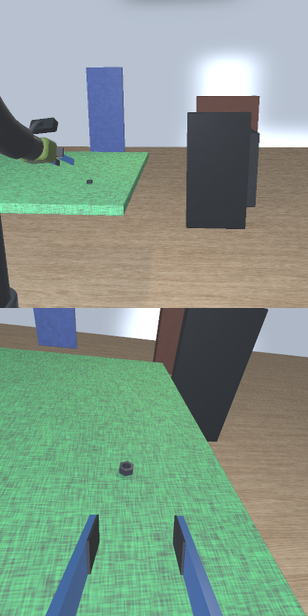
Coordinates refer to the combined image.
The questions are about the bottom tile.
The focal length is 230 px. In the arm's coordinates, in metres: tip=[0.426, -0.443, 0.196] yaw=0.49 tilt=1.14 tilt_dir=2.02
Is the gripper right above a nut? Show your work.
Nut: pixel (126, 466)
Spot straight below the gripper: (122, 607)
Error right in the picture ~ -0.006 m
Error up in the picture ~ 0.179 m
Picture right, in the arm's axes = (cos(yaw), sin(yaw)) = (cos(0.49), sin(0.49)) = (0.882, 0.471)
Picture up, in the arm's axes = (-sin(yaw), cos(yaw)) = (-0.471, 0.882)
Move = error right * picture right + error up * picture up = -0.006 * (0.882, 0.471) + 0.179 * (-0.471, 0.882) = (-0.090, 0.155) m
Goal = tip + move = (0.426, -0.443) + (-0.090, 0.155) = (0.336, -0.288) m
Length of the move = sqrt((-0.090)**2 + 0.155**2) = 0.179 m
Lined up (within 0.02 m)? 0.179 >= 0.02, so no
